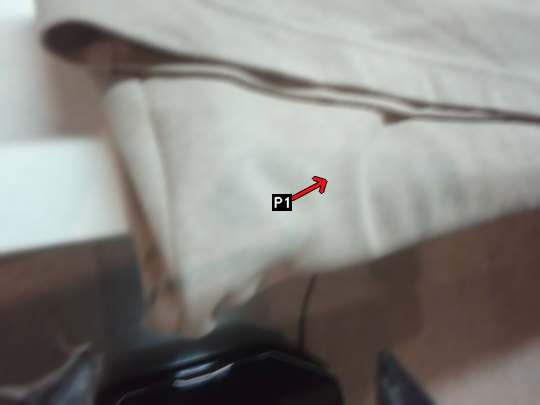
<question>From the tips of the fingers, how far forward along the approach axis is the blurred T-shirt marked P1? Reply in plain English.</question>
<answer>About 8 cm.</answer>
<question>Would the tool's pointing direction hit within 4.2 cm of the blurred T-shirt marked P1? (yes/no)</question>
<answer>Yes.</answer>
